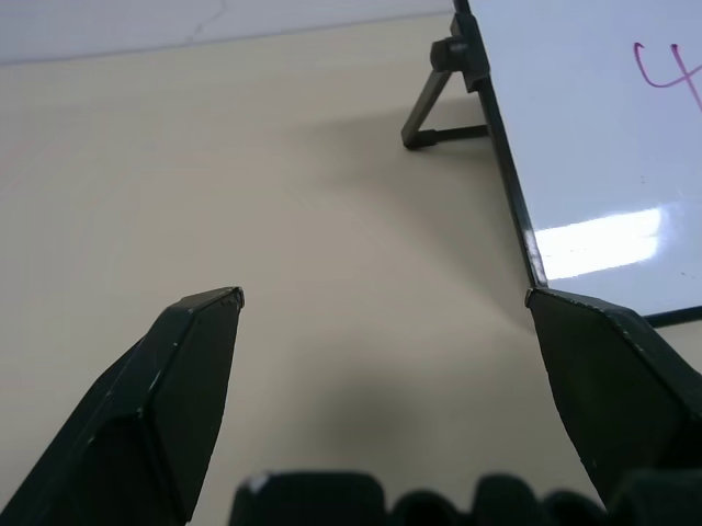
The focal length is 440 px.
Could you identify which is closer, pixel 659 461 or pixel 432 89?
pixel 659 461

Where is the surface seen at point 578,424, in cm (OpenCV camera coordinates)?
(4.2, 2.9, 8.0)

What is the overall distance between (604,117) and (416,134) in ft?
0.386

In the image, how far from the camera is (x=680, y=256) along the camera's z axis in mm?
161

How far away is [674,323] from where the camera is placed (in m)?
0.153

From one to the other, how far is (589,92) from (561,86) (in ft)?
0.039

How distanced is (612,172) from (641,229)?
25 millimetres

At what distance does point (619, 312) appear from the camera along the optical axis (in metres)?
0.075

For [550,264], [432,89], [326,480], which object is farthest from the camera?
[432,89]

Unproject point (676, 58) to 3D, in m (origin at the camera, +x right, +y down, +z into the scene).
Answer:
(0.137, -0.088, 0.182)

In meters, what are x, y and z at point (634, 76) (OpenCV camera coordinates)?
(0.118, -0.080, 0.179)

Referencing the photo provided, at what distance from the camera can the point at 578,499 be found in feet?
0.175

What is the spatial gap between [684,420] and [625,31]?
187mm

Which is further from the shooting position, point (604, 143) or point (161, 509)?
point (604, 143)

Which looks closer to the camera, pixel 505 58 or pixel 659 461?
pixel 659 461

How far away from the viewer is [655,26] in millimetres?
184

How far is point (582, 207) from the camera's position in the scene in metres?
0.166

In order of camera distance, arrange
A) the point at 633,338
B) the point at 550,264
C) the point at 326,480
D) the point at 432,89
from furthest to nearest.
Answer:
the point at 432,89, the point at 550,264, the point at 633,338, the point at 326,480

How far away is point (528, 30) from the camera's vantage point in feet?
0.599

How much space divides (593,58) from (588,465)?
172 millimetres

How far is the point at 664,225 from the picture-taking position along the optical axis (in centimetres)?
16.4

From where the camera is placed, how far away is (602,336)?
0.244ft

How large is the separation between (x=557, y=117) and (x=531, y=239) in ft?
0.178
